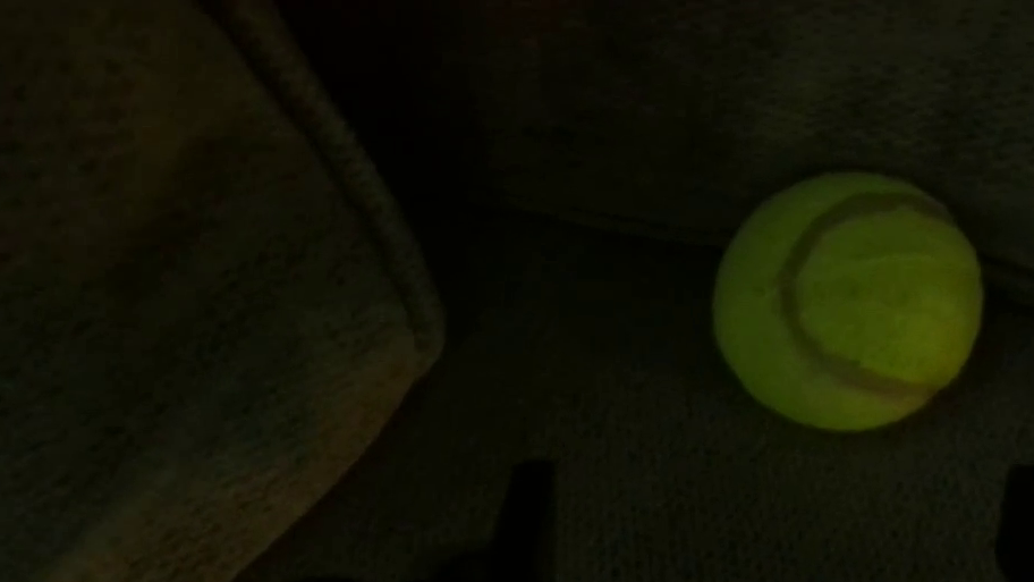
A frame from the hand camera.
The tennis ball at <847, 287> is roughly 59 millimeters across.
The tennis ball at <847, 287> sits 181 millimeters from the camera.
